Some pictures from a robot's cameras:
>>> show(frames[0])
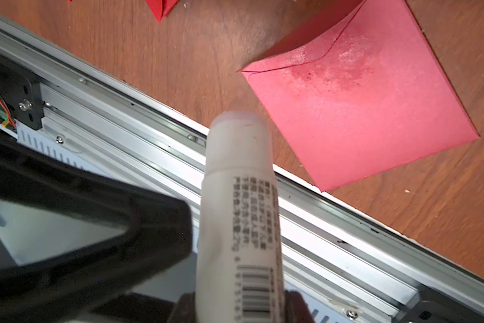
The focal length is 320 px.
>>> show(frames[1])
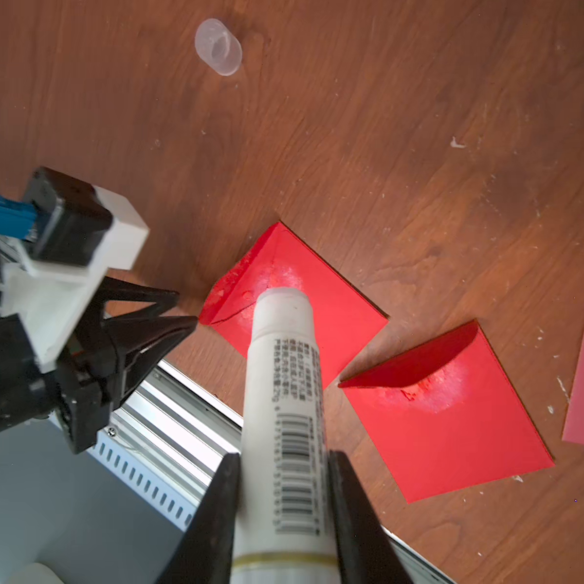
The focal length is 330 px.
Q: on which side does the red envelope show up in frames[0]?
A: Right.
